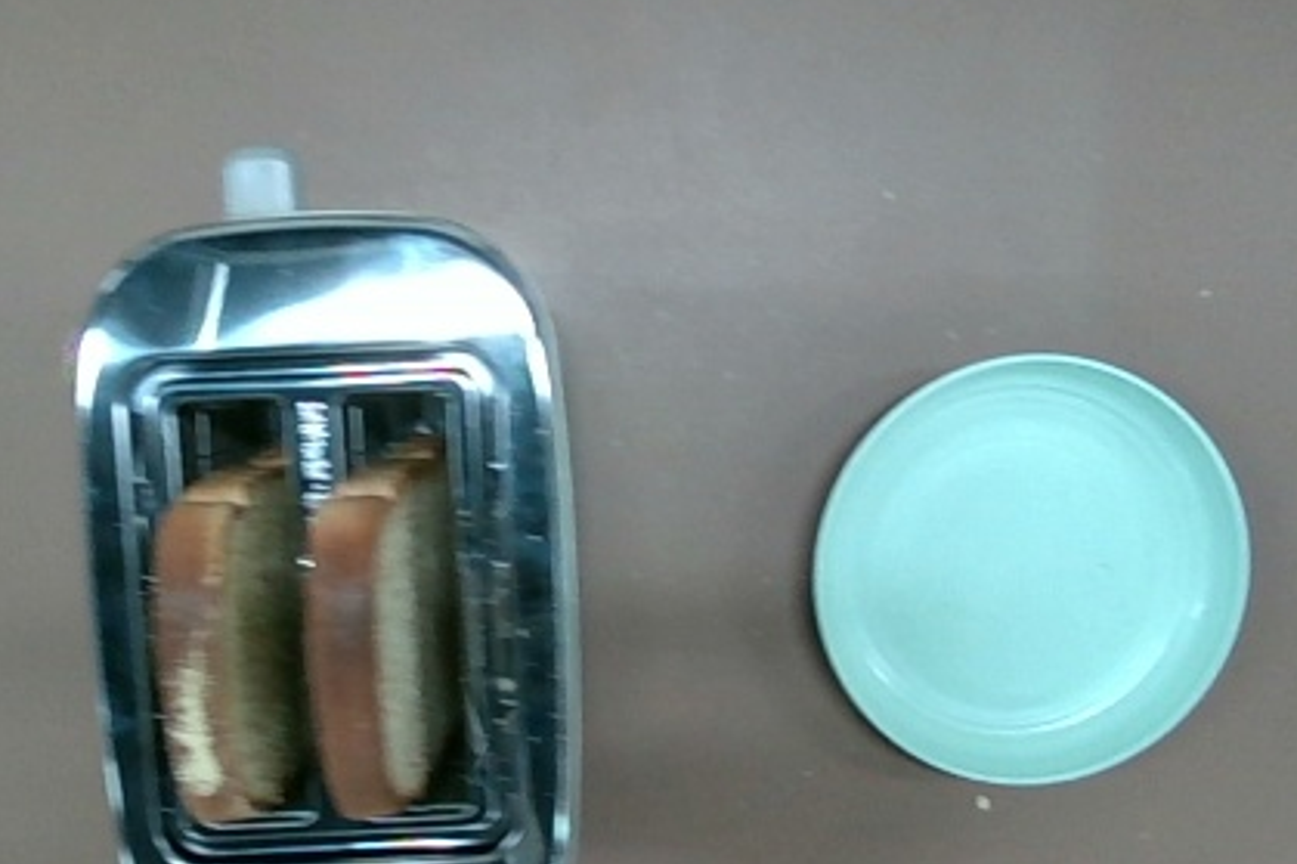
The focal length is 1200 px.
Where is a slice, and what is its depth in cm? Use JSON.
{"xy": [230, 540], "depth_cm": 35.6}
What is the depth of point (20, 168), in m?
0.54
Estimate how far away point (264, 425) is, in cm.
39.0
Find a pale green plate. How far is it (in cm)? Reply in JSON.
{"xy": [1035, 540], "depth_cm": 55.9}
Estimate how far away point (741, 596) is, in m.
0.57
